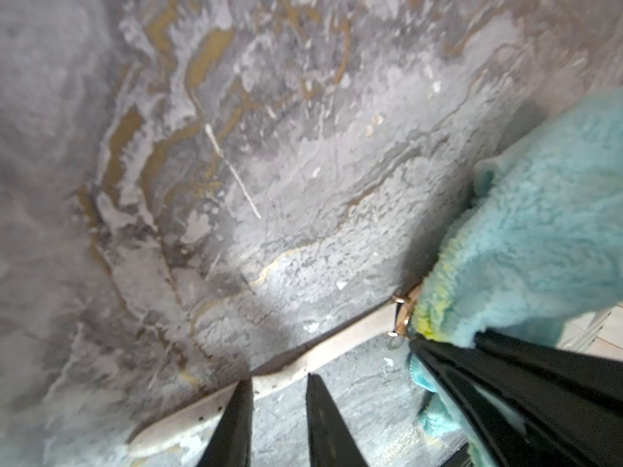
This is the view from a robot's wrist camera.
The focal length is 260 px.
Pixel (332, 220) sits eight centimetres from the camera.
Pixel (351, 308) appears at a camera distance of eleven centimetres.
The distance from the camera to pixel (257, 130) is six centimetres.
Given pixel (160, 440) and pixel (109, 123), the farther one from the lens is pixel (160, 440).
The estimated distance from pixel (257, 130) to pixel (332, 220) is four centimetres.
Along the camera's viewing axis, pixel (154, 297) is six centimetres out.
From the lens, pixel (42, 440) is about six centimetres away.
